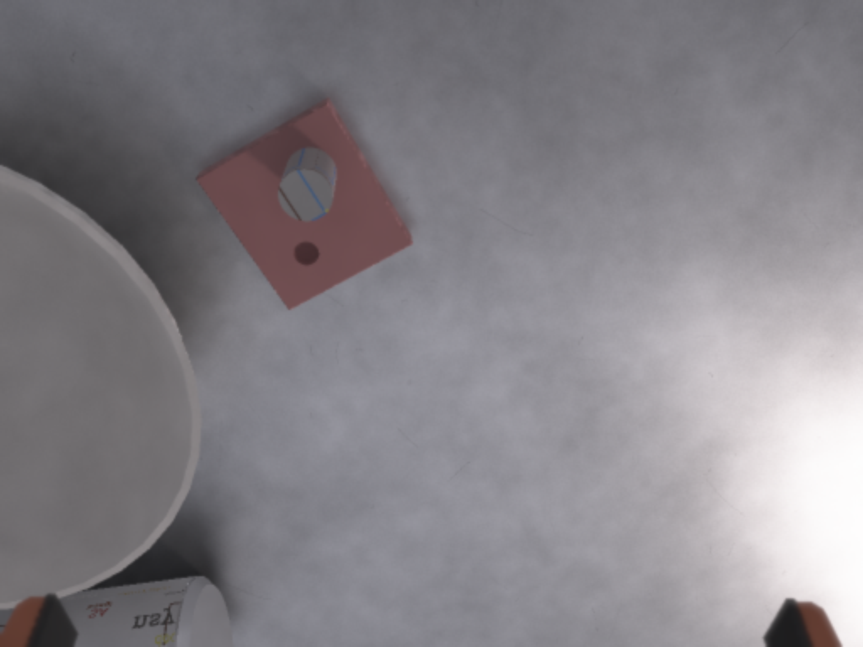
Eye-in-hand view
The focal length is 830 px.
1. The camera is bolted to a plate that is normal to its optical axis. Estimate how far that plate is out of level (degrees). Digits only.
27
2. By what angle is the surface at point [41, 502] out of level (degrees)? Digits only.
48
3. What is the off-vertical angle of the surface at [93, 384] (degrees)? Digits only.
79
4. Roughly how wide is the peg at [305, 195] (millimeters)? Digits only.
18
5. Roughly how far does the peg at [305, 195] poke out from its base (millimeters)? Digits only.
26
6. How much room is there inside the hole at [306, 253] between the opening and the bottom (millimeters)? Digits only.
4
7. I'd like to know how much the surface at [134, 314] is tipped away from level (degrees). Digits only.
42
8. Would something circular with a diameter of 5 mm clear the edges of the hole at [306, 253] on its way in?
yes
